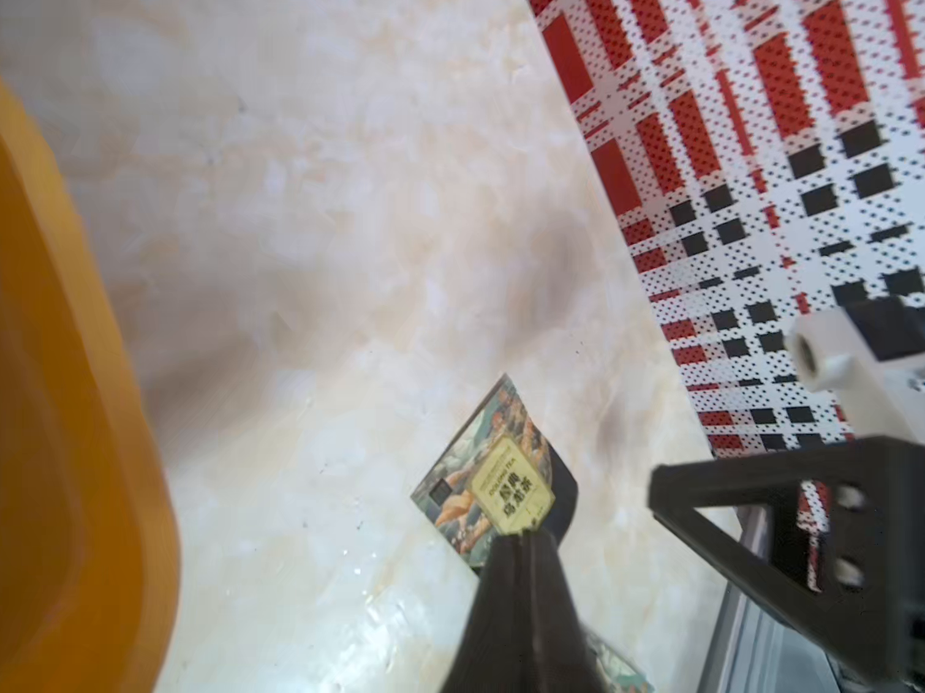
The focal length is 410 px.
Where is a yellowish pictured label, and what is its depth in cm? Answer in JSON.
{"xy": [509, 490], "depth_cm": 22.7}
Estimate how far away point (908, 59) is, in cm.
26.6
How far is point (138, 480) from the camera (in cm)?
8.3
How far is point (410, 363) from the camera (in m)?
0.201
